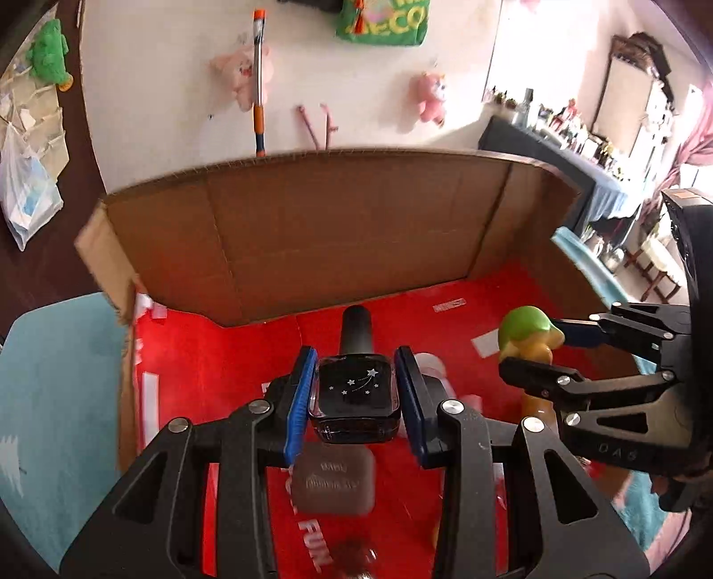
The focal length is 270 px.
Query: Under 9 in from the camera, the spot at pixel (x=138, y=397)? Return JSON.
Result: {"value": true}
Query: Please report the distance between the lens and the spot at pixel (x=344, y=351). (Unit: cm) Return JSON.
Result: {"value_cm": 11.7}
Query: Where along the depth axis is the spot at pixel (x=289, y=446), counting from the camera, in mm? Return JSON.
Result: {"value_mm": 65}
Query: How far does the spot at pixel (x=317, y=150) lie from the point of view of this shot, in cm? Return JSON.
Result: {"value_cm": 13.3}
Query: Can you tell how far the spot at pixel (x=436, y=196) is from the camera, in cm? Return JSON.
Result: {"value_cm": 17.9}
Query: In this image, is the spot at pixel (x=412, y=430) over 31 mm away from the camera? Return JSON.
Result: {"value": true}
